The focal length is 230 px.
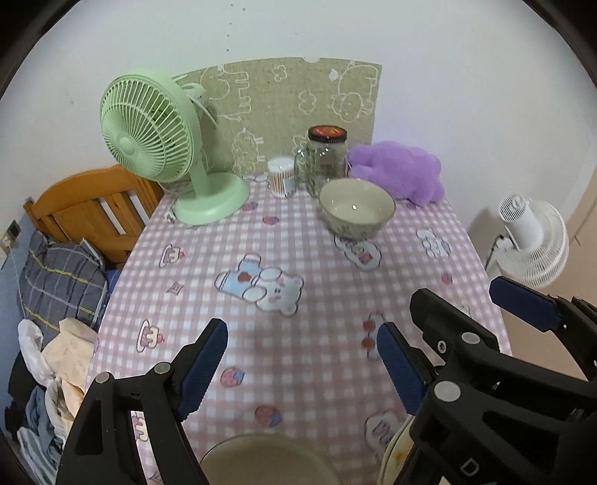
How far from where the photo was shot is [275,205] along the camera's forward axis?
44.9 centimetres

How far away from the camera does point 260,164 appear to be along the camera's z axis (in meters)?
0.510

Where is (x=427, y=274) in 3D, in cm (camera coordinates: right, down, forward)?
(21.1, 2.3, 34.3)

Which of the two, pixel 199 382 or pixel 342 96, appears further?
pixel 342 96

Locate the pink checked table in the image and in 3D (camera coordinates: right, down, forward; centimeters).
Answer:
(299, 239), at (-0.3, -3.7, 39.3)

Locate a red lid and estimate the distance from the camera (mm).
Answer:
(328, 133), 361 mm

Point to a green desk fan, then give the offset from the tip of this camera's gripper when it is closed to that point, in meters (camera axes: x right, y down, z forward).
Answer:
(157, 149), offset (-0.199, -0.189, 0.115)

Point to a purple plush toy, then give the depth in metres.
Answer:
(403, 170), 0.408 metres

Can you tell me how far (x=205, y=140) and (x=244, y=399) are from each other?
52.0 cm

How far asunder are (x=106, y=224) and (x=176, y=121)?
0.679m

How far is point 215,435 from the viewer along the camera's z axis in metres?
0.203

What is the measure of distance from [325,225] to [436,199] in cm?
27.4

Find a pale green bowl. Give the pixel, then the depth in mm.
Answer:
(356, 207), 394 mm

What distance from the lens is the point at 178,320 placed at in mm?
298

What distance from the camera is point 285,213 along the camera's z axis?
43.3cm

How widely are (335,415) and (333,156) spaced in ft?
1.328

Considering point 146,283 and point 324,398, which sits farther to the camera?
point 146,283

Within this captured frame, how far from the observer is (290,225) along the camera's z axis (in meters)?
0.412

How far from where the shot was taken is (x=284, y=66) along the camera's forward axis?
327mm

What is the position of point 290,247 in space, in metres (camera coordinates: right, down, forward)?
(-0.017, -0.021, 0.381)

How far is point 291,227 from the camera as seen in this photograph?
41.0cm

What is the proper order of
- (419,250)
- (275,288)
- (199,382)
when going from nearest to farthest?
(199,382) → (275,288) → (419,250)
